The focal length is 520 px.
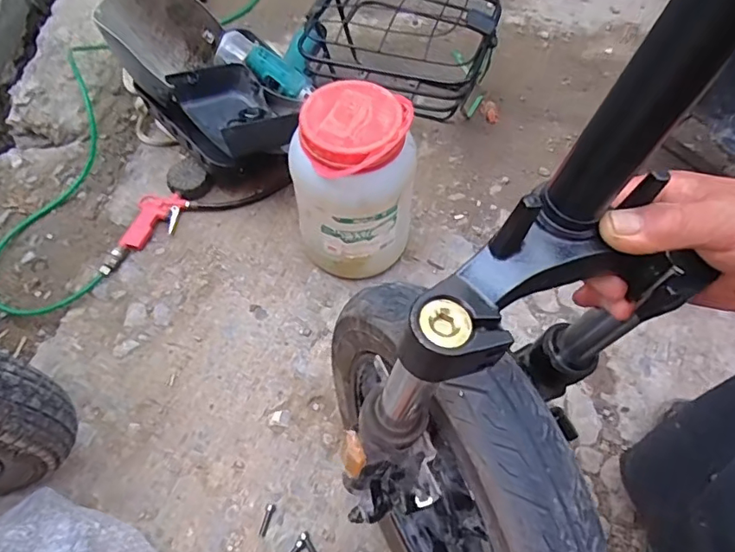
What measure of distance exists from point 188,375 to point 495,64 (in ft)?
3.041

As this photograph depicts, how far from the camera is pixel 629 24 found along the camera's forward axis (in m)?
1.303

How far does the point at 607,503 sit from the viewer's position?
68.5 centimetres

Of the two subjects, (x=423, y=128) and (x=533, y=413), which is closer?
(x=533, y=413)

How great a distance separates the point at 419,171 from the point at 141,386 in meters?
0.610

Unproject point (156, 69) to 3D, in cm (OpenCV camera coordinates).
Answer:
(-38.9, -38.1, 96.2)

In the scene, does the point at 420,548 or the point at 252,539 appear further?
the point at 252,539

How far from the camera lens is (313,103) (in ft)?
2.203

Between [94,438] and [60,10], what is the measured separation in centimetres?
110.9

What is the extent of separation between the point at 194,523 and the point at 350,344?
1.107ft

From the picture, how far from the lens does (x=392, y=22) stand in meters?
1.148

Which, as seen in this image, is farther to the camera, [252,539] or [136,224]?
[136,224]

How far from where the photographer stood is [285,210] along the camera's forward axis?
932 millimetres

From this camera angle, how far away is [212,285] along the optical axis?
84.7cm

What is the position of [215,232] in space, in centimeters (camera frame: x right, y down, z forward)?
(-26.5, -7.6, 91.0)

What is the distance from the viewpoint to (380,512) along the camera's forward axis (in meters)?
0.474

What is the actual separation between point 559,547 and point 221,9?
1397 mm

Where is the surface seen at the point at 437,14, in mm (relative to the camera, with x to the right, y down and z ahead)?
(144, -542, 1080)

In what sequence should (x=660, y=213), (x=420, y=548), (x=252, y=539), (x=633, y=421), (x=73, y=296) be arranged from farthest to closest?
(x=73, y=296)
(x=633, y=421)
(x=252, y=539)
(x=420, y=548)
(x=660, y=213)

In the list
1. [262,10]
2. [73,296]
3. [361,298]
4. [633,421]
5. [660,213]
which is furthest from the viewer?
[262,10]

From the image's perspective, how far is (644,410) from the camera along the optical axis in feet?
2.481

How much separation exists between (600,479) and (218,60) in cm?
95.9

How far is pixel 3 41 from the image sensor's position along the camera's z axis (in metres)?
1.330
